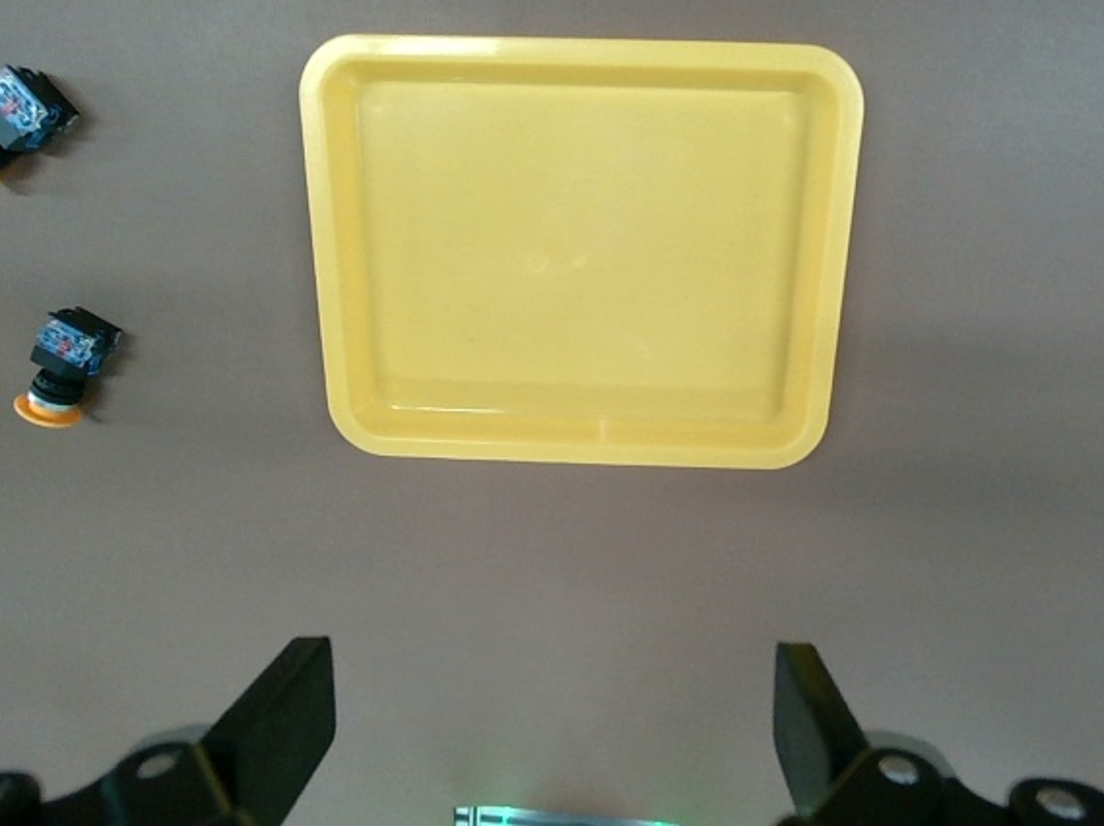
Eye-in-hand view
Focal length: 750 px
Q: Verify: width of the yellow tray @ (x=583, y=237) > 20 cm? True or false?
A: true
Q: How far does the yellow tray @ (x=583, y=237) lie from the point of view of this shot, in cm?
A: 49.2 cm
